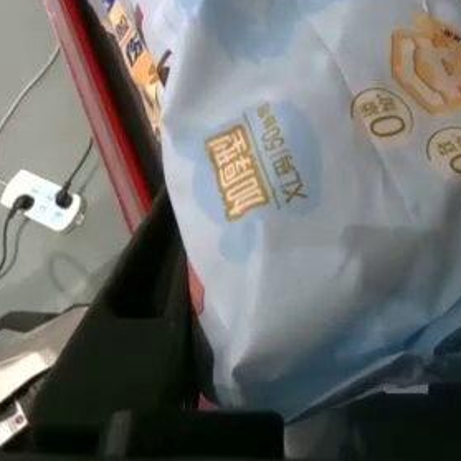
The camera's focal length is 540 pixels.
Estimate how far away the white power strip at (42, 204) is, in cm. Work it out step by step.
True span ≈ 9.2 cm
Edge pixels: (35, 221), (53, 184)
Span in pixels = √((53 − 35)² + (221 − 184)²) = 41 px
Distance = focal length × true span ÷ span in pixels = 540 × 9.2 ÷ 41 = 121.2 cm
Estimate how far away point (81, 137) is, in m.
1.25
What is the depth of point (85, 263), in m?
1.16
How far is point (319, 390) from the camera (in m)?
0.08
